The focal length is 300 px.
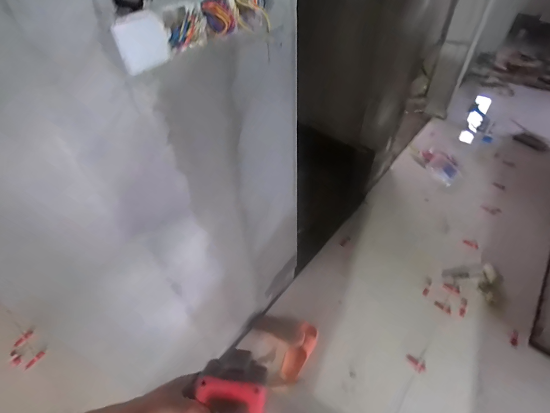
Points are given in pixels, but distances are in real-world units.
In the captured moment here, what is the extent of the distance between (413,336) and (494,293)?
549 mm

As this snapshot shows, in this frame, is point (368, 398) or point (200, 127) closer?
point (200, 127)

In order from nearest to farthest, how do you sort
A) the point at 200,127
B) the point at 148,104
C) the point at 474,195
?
the point at 148,104 < the point at 200,127 < the point at 474,195

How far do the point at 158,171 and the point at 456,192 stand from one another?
197.0 cm

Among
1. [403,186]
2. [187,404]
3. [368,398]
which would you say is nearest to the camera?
[187,404]

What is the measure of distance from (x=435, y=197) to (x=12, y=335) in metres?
2.457

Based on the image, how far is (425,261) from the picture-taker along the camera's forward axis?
5.254ft

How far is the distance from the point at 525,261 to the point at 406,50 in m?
1.272

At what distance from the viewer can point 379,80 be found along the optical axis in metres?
1.589

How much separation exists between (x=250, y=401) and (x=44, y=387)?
1487 millimetres

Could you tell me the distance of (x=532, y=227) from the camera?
1663 millimetres

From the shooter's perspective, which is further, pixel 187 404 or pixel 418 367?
pixel 418 367

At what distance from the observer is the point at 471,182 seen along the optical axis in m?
1.971

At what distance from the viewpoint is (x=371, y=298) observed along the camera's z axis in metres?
1.450

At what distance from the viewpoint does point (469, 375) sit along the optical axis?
121.4cm

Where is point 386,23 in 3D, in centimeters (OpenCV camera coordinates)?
(54.9, -90.3, 143.6)

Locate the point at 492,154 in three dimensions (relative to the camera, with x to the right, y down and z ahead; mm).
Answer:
(1612, -389, 2143)

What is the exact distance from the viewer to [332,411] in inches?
48.95

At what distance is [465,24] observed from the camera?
2115 mm

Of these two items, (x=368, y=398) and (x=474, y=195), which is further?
(x=474, y=195)

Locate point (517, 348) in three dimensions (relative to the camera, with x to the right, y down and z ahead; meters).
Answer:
(1.142, 0.668, 1.364)

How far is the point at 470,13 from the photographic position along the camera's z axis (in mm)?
2072

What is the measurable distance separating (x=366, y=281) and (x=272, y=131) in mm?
986
